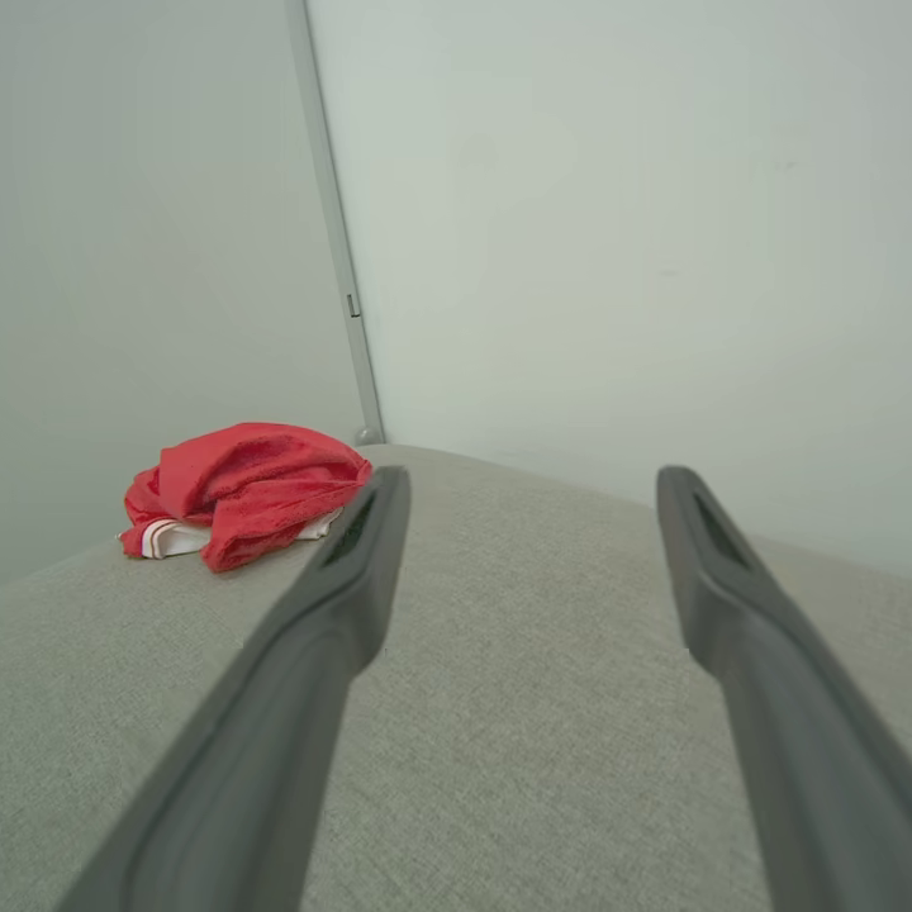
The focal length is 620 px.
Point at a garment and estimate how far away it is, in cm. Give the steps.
Location: (242, 492)
Edges: (119, 537), (357, 453)
Span in pixels = √((357 - 119)² + (537 - 453)²) = 252 px
Physical span ≈ 19.4 cm
Depth = focal length · physical span / span in pixels = 620 · 19.4 / 252 = 47.7 cm
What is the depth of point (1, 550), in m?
0.68
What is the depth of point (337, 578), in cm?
8.3
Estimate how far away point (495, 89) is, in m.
0.69
